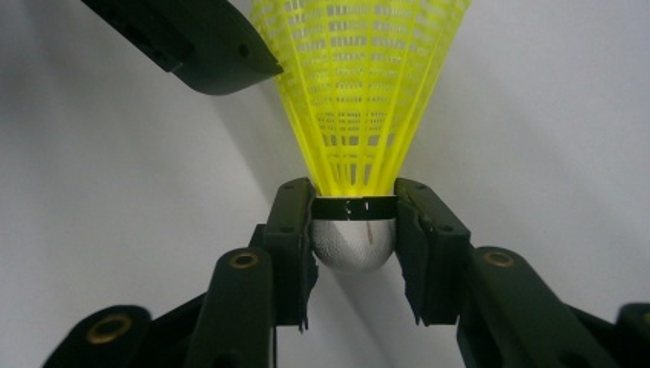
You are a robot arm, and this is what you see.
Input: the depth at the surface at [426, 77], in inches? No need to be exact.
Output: 3 inches
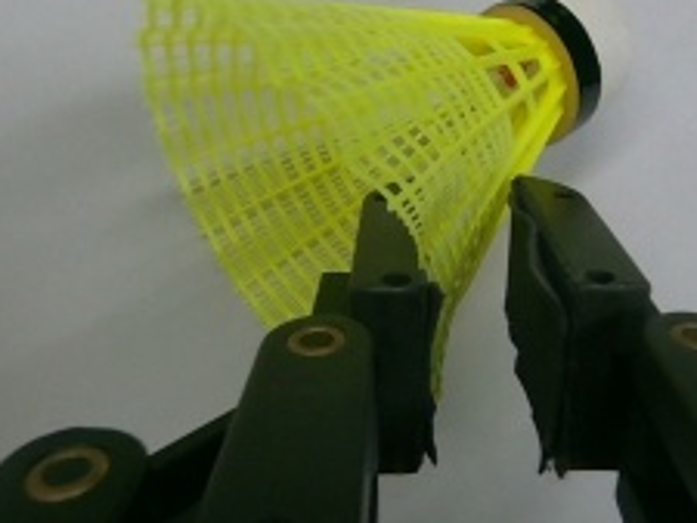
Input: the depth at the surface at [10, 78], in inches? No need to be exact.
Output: 5 inches
